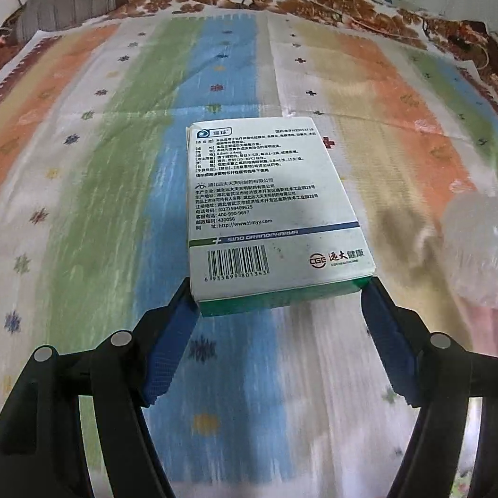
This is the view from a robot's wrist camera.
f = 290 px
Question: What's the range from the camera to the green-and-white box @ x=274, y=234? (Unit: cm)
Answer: Approximately 11.1cm.

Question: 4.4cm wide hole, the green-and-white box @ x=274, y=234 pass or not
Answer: no

